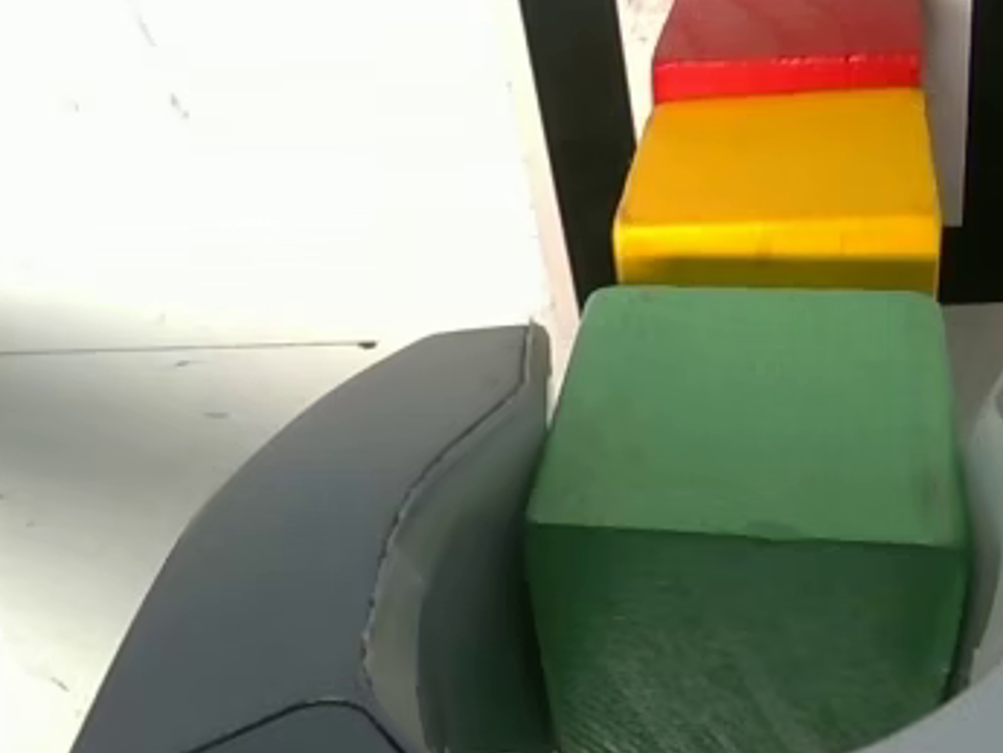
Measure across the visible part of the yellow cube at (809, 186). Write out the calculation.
Actual size ≈ 3.9 cm
Opposite edges: (630, 182), (935, 190)
Apparent size = √((935 - 630)² + (190 - 182)²) = 305 px
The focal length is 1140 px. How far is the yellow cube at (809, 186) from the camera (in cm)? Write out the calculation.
Depth = focal length × actual size / apparent size = 1140 × 3.9 / 305 = 14.6 cm
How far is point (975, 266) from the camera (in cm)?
22.5
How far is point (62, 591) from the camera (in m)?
0.36
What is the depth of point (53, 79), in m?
0.24
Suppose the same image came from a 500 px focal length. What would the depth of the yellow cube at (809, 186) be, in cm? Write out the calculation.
Depth = focal length × actual size / apparent size = 500 × 3.9 / 305 = 6.4 cm
